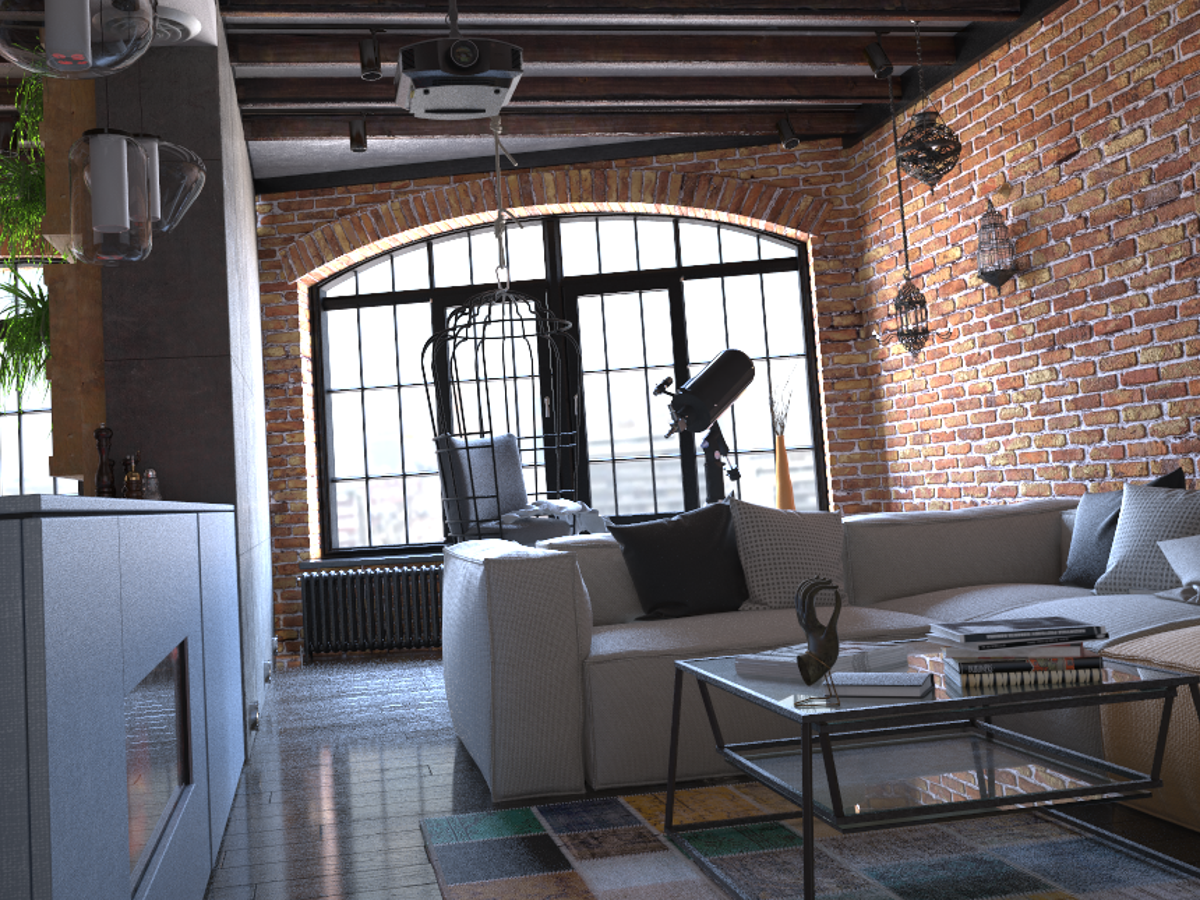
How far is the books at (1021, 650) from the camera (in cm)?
238.3
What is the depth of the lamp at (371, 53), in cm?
497.1
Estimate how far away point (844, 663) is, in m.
2.617
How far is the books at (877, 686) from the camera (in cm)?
229.0
